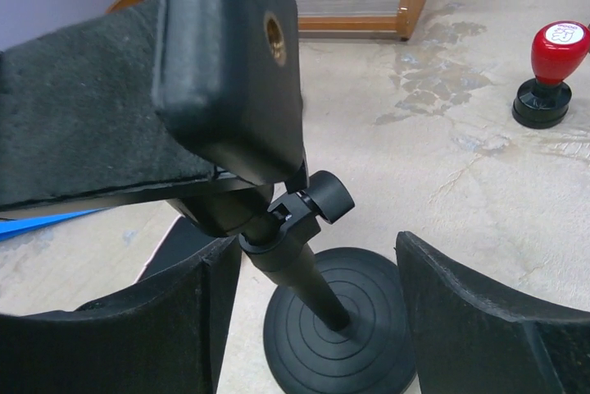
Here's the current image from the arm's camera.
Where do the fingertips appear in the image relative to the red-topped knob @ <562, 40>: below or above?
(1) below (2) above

(1) below

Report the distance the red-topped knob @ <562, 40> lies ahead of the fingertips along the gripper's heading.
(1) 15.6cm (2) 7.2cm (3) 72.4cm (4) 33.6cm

(1) 15.6cm

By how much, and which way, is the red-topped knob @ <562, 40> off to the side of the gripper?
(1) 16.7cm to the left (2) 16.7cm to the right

(2) 16.7cm to the right

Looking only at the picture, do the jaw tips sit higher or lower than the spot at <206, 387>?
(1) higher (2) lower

(1) higher

